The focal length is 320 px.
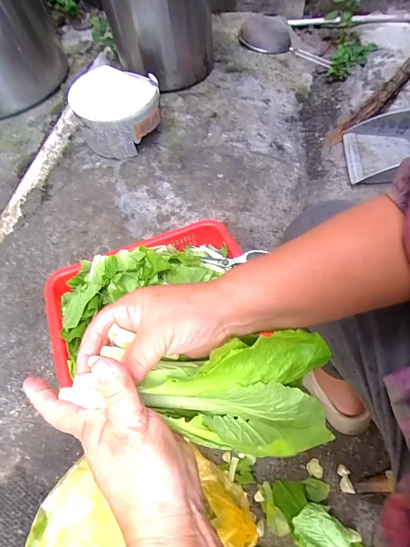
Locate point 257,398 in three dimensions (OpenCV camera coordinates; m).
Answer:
(0.043, 0.101, 0.262)

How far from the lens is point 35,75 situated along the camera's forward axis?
1412 millimetres

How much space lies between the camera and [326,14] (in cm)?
174.7

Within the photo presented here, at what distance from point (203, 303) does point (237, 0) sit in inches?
87.81

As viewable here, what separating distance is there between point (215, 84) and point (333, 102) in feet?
1.692

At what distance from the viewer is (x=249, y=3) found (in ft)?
5.720

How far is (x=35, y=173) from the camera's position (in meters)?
1.152

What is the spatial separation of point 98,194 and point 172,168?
271mm

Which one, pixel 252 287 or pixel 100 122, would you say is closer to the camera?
pixel 252 287

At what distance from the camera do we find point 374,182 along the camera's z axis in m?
0.994

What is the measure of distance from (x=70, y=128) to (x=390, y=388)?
1.400m

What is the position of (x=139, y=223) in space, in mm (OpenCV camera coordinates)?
(-198, -151, 985)

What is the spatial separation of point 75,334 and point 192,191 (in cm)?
61.3

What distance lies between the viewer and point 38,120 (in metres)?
1.370

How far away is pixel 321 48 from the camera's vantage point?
1596 millimetres

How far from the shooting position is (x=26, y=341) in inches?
31.33

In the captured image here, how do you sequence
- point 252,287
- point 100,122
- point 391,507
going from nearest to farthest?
point 252,287 → point 391,507 → point 100,122

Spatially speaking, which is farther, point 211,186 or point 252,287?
point 211,186

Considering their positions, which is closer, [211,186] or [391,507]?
[391,507]

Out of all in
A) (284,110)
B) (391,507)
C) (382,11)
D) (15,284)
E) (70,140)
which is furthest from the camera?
(382,11)

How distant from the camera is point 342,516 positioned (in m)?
0.578

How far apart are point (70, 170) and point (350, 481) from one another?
3.872 ft

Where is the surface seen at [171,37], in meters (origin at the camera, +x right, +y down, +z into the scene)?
(-0.123, -0.880, 1.204)
